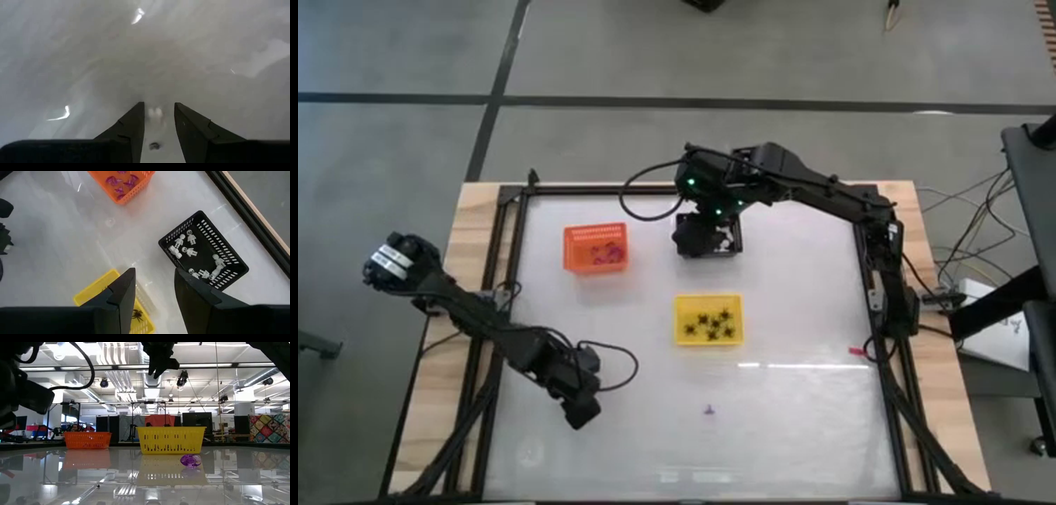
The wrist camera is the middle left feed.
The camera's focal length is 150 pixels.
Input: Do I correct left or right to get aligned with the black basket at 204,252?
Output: Right.
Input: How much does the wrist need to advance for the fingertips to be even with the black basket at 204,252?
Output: 226mm.
